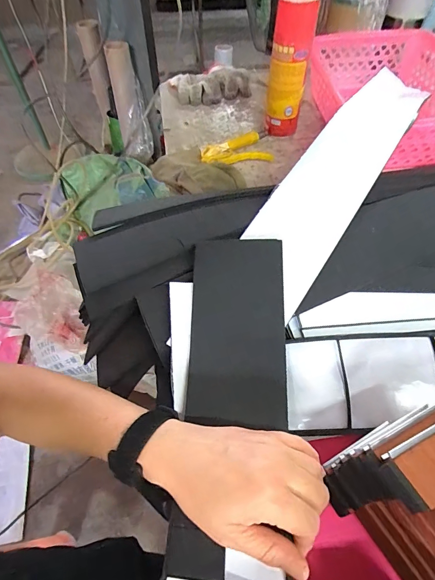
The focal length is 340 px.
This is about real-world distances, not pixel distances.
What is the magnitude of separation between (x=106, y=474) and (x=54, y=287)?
56.0 centimetres

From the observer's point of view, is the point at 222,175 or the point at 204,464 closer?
the point at 204,464

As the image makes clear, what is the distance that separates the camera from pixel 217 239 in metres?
0.40

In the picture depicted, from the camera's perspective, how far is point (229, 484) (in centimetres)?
22.1

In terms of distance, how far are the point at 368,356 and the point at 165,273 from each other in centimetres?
23.5

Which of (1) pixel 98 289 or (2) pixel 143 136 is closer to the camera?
(1) pixel 98 289

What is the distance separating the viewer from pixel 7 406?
29.2 cm

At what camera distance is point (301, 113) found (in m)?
0.74

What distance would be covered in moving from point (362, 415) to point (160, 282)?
0.832ft

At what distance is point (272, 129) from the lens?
2.246 feet

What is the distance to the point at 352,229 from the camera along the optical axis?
1.353ft

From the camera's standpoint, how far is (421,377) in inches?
13.39

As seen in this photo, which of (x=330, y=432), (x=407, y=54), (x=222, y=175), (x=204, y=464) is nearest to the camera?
(x=204, y=464)

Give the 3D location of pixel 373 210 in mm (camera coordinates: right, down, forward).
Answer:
(188, -92, 433)

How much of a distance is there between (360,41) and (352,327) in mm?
700

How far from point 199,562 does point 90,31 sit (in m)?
1.85

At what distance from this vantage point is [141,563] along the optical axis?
1.279 ft

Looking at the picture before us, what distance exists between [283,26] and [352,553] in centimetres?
70.3

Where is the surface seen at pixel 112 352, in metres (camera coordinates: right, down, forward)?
(-0.140, 0.086, 0.434)

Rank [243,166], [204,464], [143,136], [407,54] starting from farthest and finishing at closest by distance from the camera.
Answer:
[143,136] > [407,54] > [243,166] > [204,464]

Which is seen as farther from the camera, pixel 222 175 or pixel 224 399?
pixel 222 175

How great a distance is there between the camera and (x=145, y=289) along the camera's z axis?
385 millimetres

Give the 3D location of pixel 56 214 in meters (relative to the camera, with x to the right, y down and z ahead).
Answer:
(-0.644, -0.289, 1.350)
